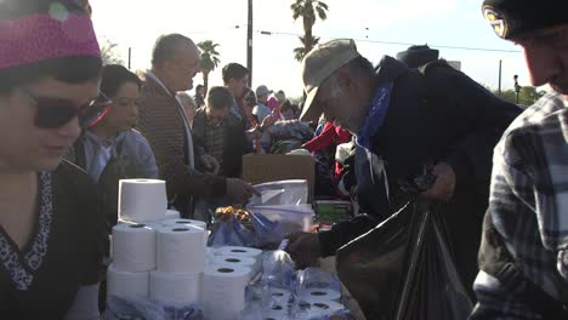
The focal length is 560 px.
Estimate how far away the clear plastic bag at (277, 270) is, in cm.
242.2
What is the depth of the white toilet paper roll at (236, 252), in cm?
242.9
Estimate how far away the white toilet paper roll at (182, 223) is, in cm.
220.1
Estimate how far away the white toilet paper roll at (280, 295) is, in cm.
226.7
